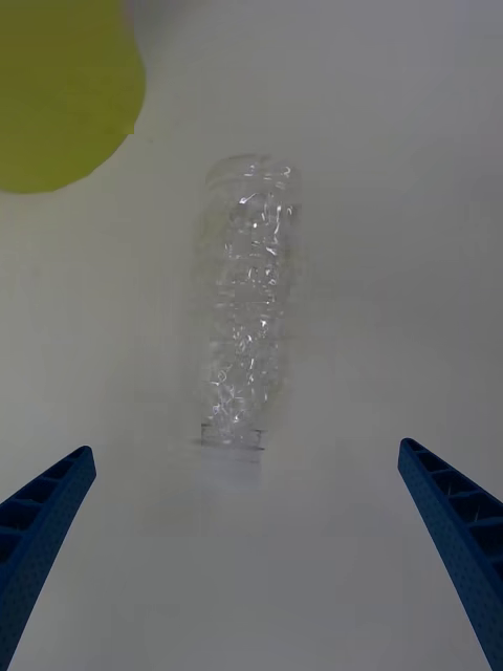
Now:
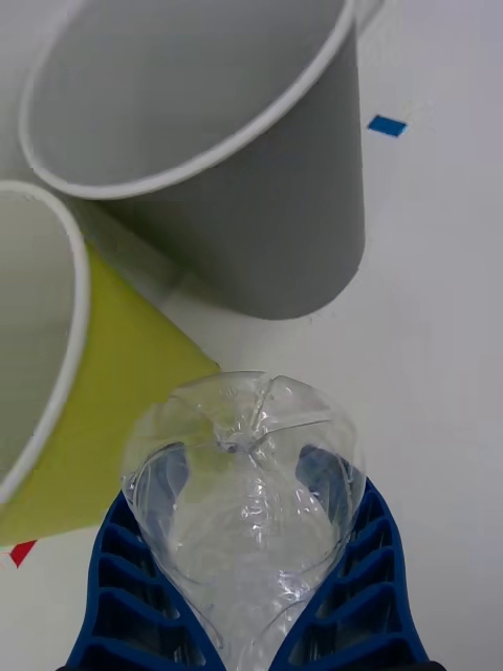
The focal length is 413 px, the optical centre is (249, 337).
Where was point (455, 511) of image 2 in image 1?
[406, 147]
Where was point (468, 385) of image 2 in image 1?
[435, 27]
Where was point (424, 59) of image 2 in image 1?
out of view
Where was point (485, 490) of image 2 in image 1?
[442, 123]
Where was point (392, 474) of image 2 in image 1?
[338, 122]
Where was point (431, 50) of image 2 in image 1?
out of view
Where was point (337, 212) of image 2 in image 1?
out of view
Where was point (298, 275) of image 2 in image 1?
out of view
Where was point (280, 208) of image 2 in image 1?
out of view
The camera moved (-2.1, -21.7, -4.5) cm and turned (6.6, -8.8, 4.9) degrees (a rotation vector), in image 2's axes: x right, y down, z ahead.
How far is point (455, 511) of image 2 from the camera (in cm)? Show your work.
Match in image 1: (406, 147)
Lens distortion: small
With the camera's turn undone = (406, 147) rotated by (-6.6, 8.8, -4.9) degrees = (458, 176)
Parallax in y = 176 − 511 = -335 px
Pixels from centre = 176 − 337 = -161 px
Depth = (focal length × move down − pixels from centre × move ahead) / parallax = (413 × (-21.7) − (-161) × (-4.5)) / (-335) = (-8962.1 − 724.5) / (-335) = -9686.6 / (-335) = 28.9 cm
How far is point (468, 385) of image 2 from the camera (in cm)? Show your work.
Match in image 1: (435, 27)
Lens distortion: small
With the camera's turn undone = (435, 27) rotated by (-6.6, 8.8, -4.9) degrees = (472, 59)
Parallax in y = 59 − 385 = -326 px
Pixels from centre = 59 − 337 = -278 px
Depth = (focal length × move down − pixels from centre × move ahead) / parallax = (413 × (-21.7) − (-278) × (-4.5)) / (-326) = (-8962.1 − 1251) / (-326) = -10213.1 / (-326) = 31.3 cm
